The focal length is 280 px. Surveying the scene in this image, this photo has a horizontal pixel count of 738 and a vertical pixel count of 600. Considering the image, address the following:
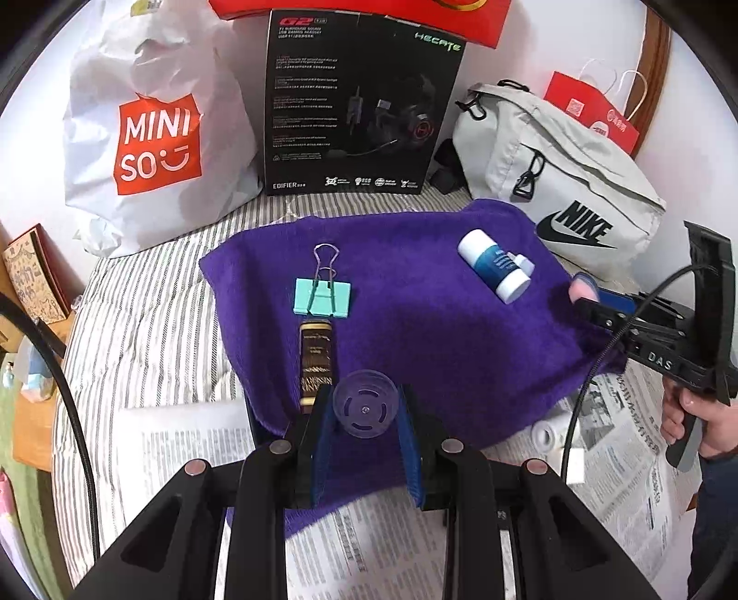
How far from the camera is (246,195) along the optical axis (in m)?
0.290

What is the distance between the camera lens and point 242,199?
0.940 ft

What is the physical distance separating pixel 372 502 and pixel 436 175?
0.424 metres

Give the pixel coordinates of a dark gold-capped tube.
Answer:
(315, 365)

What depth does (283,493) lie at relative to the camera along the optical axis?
6.3 cm

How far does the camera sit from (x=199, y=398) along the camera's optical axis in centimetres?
17.1

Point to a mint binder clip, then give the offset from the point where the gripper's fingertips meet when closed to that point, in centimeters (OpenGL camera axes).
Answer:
[323, 298], offset (-3.1, 5.1, -8.2)

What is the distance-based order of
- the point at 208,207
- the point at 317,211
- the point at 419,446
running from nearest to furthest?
1. the point at 419,446
2. the point at 208,207
3. the point at 317,211

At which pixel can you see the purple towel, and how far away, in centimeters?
(415, 351), 21.1 centimeters

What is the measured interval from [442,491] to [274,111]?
32.8 centimetres

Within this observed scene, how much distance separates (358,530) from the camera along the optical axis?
13.7cm

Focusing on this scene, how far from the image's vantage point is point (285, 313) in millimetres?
213

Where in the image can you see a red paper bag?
(595, 113)

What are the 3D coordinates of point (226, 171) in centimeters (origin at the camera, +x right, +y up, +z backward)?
(-13.9, 15.0, -23.1)

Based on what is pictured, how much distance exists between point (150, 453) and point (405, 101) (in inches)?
15.78

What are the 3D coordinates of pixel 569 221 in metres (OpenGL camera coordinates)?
(0.272, 0.132, -0.289)

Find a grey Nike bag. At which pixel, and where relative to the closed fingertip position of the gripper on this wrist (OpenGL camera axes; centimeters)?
[568,185], offset (26.0, 20.8, -13.3)

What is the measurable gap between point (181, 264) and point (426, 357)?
24.6 centimetres

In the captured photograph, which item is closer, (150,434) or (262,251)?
(150,434)

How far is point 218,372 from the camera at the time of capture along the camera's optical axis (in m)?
0.184

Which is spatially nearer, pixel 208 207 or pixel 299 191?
pixel 208 207

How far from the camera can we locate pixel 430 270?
266mm

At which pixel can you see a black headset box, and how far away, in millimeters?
(360, 106), 244 millimeters
